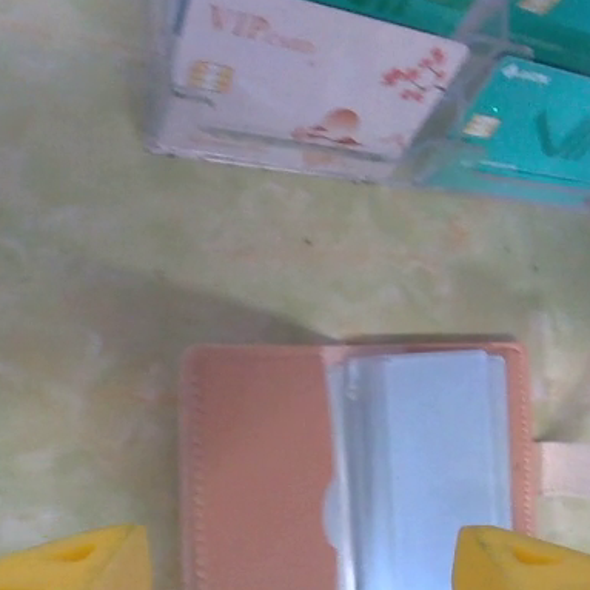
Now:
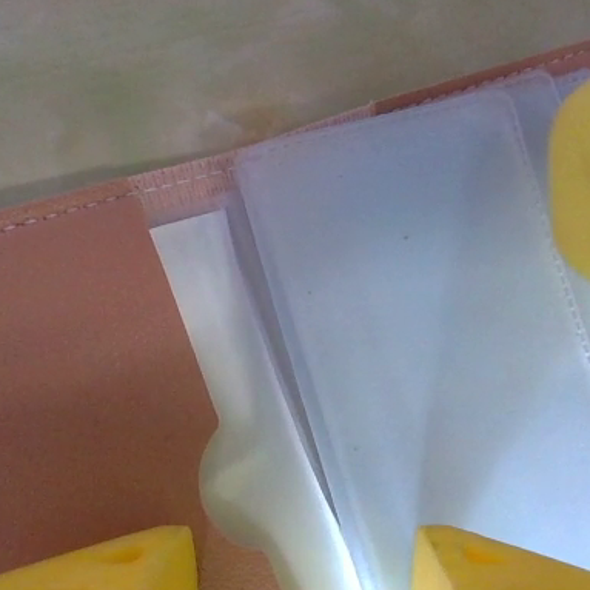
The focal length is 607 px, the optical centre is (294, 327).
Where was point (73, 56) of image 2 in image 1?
[285, 288]
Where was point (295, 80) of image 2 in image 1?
[375, 325]
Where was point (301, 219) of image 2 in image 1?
[362, 396]
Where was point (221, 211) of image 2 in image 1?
[327, 381]
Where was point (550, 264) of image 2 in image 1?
[464, 448]
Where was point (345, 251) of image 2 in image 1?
[377, 417]
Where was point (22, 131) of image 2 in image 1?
[254, 318]
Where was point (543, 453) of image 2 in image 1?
[436, 540]
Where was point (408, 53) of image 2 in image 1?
[429, 325]
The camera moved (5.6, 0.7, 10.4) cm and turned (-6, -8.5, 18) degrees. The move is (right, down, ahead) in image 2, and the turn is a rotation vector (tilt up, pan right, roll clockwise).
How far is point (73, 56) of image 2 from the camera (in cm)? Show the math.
In image 1: (285, 288)
Lens distortion: small
With the camera's turn undone = (285, 288) rotated by (6, 8.5, -18) degrees = (353, 215)
Shift in x = 353 - 73 = 280 px
Pixels from centre = 353 - 294 = 59 px
Depth = (focal length * move right - pixels from centre * move ahead) / shift = (607 * 5.6 - 59 * 10.4) / 280 = (3399.2 - 613.6) / 280 = 2785.6 / 280 = 9.9 cm
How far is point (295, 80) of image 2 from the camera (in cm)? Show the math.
In image 1: (375, 325)
Lens distortion: small
With the camera's turn undone = (375, 325) rotated by (6, 8.5, -18) degrees = (454, 221)
Shift in x = 454 - 295 = 159 px
Pixels from centre = 454 - 294 = 160 px
Depth = (focal length * move right - pixels from centre * move ahead) / shift = (607 * 5.6 - 160 * 10.4) / 159 = (3399.2 - 1664) / 159 = 1735.2 / 159 = 10.9 cm
